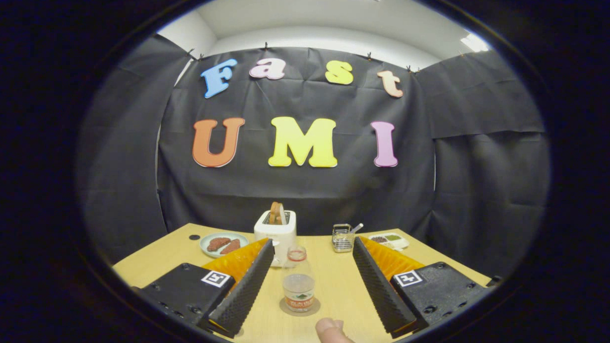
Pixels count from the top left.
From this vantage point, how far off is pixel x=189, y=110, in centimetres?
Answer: The camera is 77.5 centimetres from pixel x=189, y=110.
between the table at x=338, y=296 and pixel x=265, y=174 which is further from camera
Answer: Pixel x=265, y=174 is the farther one.
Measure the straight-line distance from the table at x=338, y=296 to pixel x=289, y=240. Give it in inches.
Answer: It comes to 9.3 inches.
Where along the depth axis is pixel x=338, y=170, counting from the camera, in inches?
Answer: Approximately 31.7 inches.
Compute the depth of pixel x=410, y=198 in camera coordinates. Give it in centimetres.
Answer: About 83.7 centimetres.
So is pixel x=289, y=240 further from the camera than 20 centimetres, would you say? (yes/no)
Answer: yes
